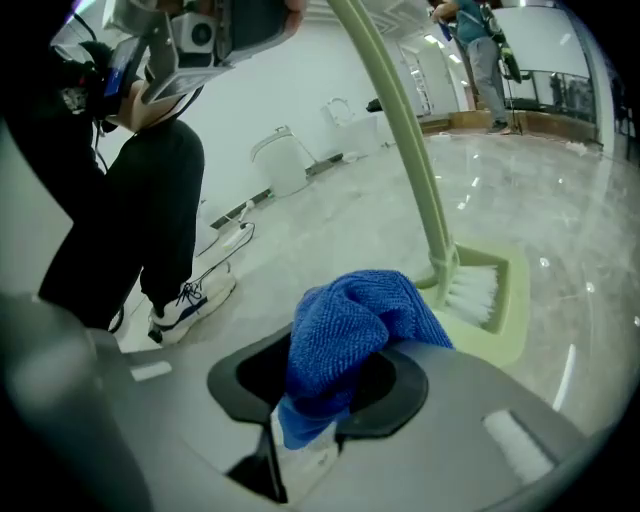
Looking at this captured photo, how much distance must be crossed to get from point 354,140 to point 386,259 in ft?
5.411

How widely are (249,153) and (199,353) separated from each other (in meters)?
1.931

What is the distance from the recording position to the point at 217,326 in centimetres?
28.1

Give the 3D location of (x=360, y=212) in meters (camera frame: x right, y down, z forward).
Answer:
(0.120, -0.112, 0.445)

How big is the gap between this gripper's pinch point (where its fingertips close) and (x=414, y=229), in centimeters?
28.8

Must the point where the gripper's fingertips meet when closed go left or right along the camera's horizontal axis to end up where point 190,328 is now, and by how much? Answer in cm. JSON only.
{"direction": "left", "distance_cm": 34.2}

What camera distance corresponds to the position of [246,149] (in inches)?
57.90

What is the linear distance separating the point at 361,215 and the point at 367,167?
2.427 ft

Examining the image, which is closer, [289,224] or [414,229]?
[414,229]

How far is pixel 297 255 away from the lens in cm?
39.1

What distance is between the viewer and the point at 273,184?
3.940 ft

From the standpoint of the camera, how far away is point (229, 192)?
1.528 metres

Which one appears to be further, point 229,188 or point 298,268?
point 229,188

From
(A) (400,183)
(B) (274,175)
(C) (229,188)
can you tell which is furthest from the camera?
(C) (229,188)

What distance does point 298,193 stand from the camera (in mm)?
1114

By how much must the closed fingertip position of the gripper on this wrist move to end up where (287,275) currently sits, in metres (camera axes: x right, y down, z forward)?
(-0.070, 0.007, 0.233)

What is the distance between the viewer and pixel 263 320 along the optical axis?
25.4cm

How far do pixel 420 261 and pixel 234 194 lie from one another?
189.2 cm

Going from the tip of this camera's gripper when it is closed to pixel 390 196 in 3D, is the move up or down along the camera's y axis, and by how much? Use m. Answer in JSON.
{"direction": "up", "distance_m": 0.225}

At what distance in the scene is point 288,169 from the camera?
1.097 m

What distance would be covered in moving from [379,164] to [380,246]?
0.875m

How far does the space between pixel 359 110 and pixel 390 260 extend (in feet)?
8.340

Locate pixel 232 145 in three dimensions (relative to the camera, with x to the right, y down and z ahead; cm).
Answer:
(-101.0, -118.8, 138.4)

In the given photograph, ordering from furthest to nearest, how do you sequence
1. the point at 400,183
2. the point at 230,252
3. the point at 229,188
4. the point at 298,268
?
the point at 229,188, the point at 230,252, the point at 400,183, the point at 298,268

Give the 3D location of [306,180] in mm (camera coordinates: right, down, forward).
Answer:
(-123, -591, 1229)

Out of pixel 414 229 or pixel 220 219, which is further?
pixel 220 219

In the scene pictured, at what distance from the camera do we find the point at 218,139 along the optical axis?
1.288 metres
